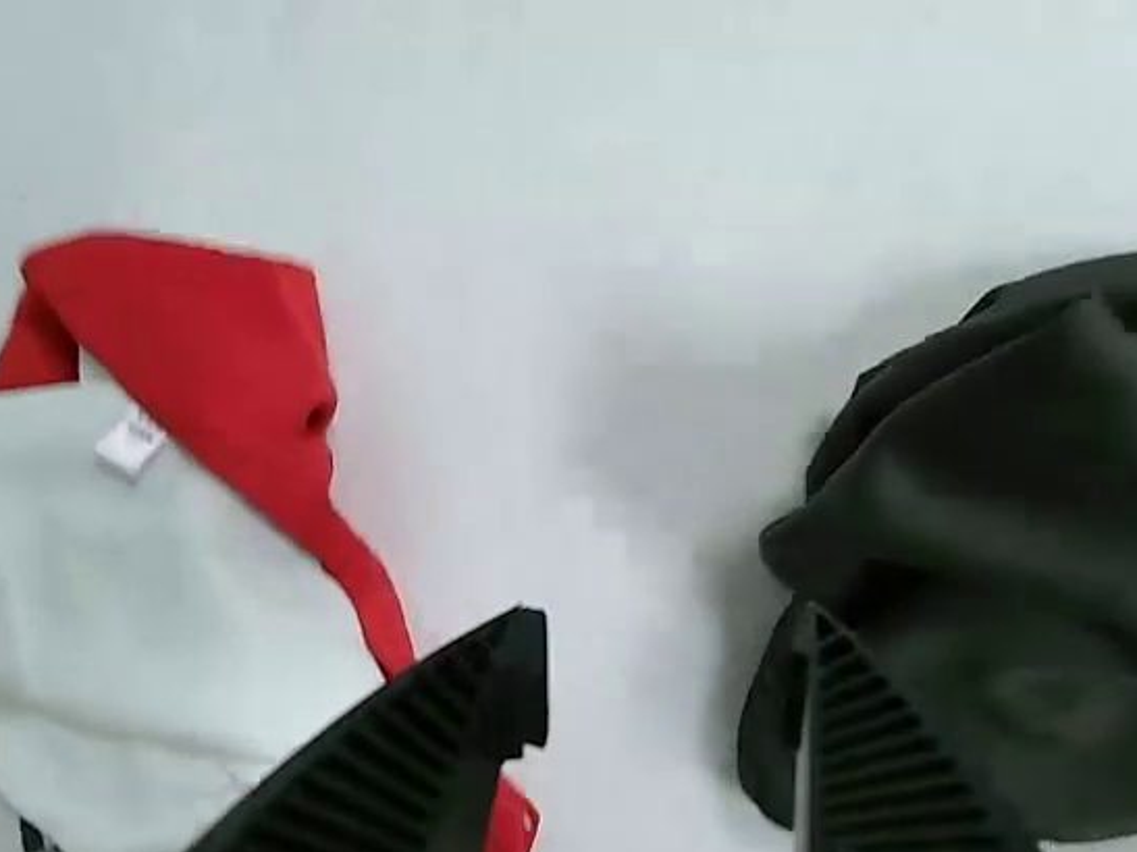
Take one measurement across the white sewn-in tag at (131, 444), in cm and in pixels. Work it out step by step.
Actual size ~ 1.7 cm
Edge pixels: (110, 469), (153, 420)
Size in pixels = sqrt((153 - 110)**2 + (469 - 420)**2) = 65 px
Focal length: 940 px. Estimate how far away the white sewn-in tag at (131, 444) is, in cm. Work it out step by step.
Depth = focal length * actual size / size in pixels = 940 * 1.7 / 65 = 24.6 cm
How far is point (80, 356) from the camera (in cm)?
27.1
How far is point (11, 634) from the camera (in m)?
0.24
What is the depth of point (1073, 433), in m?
0.16
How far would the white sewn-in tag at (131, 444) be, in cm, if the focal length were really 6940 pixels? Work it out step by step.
Depth = focal length * actual size / size in pixels = 6940 * 1.7 / 65 = 181.5 cm
